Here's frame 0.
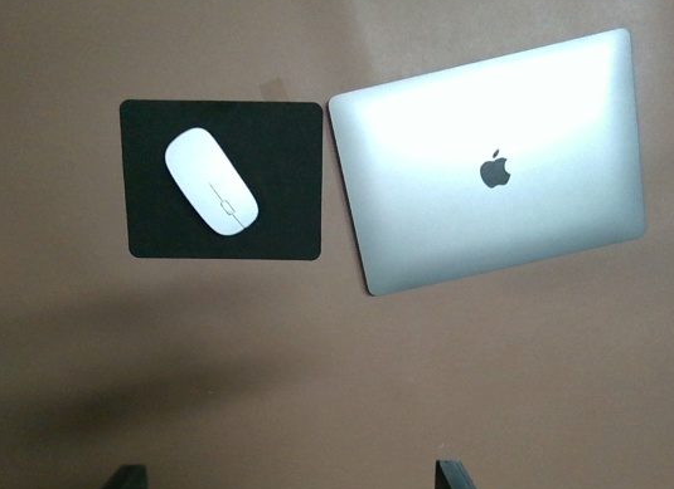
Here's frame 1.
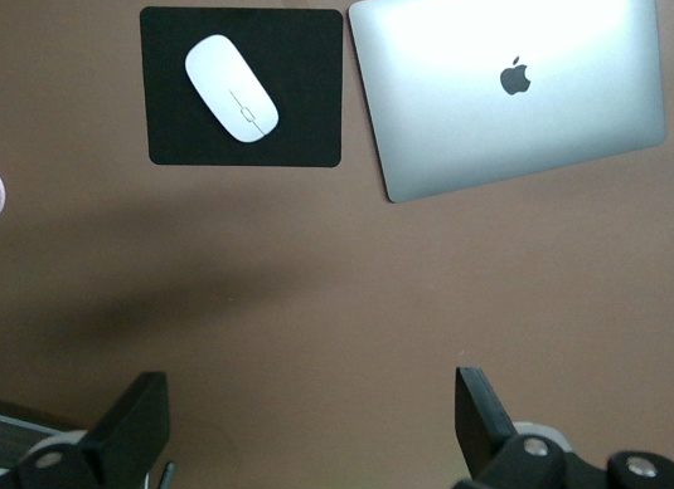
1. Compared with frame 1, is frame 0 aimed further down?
No
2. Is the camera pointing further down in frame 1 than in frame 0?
Yes
